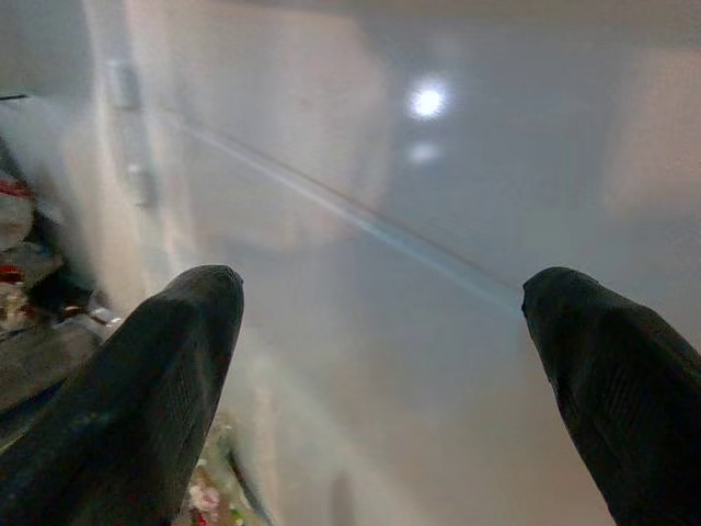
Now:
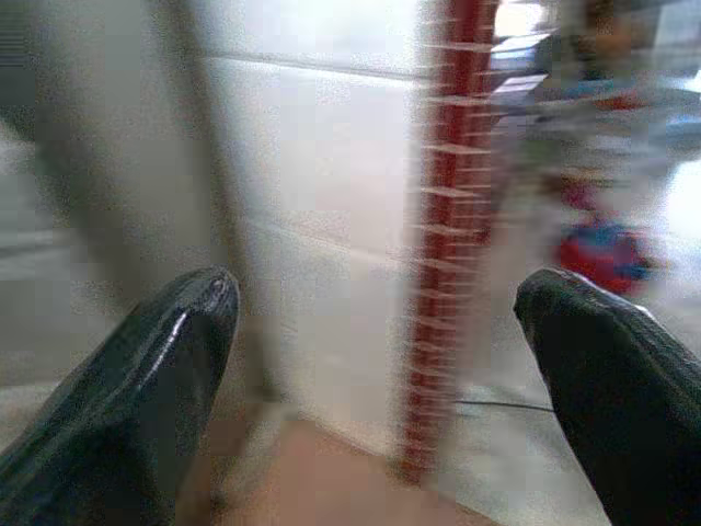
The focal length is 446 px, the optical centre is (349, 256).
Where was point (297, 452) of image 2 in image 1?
out of view
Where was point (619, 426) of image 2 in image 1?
on the gripper
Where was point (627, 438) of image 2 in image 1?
on the gripper
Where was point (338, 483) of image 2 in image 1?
out of view
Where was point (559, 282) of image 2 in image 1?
on the gripper
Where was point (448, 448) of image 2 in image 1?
out of view
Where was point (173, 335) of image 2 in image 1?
on the gripper
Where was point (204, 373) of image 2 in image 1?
on the gripper
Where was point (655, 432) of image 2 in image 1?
on the gripper
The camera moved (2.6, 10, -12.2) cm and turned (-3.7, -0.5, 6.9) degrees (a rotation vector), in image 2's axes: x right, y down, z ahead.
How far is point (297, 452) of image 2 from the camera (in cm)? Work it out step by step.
In image 1: out of view, so can't triangulate
Estimated depth ~ 89.0 cm
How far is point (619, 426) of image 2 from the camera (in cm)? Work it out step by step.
In image 1: it moves with the camera, so can't triangulate
Estimated depth ~ 7.0 cm
